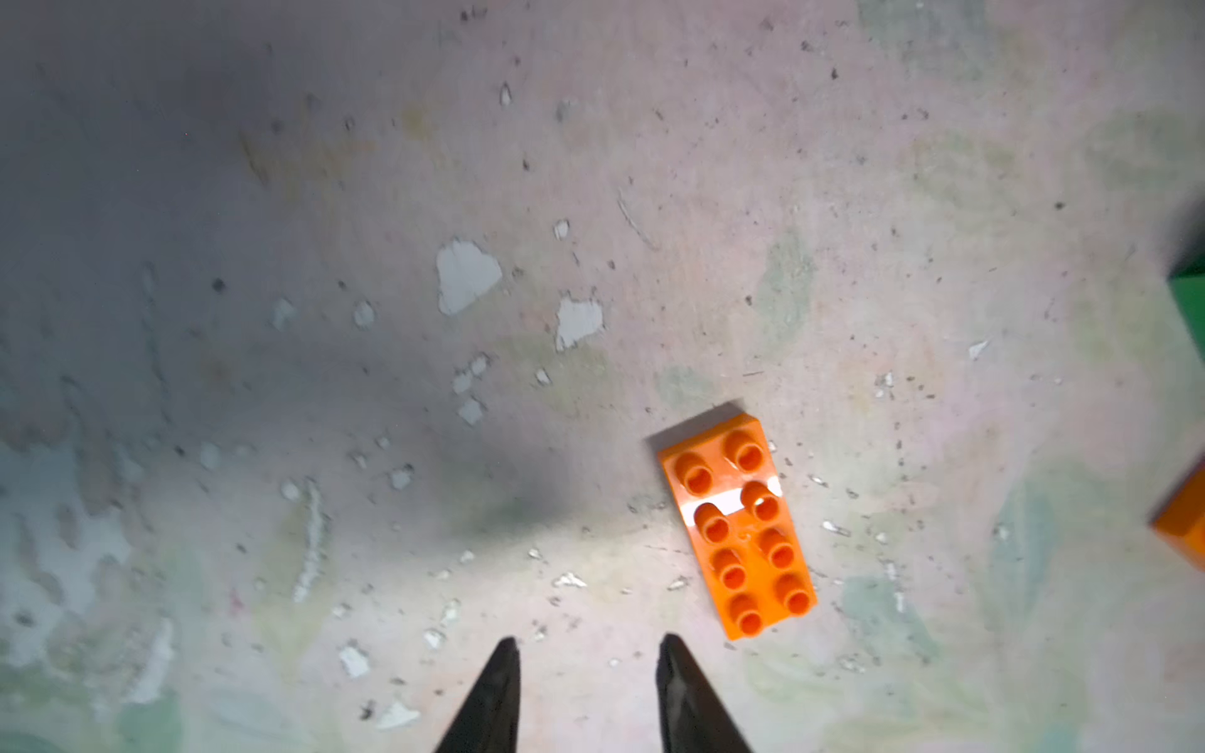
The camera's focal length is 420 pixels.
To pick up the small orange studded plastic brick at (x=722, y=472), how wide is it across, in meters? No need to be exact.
0.03m.
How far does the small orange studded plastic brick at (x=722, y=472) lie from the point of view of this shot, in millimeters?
129mm.
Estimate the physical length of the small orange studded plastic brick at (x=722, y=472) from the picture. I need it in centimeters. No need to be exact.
6cm.
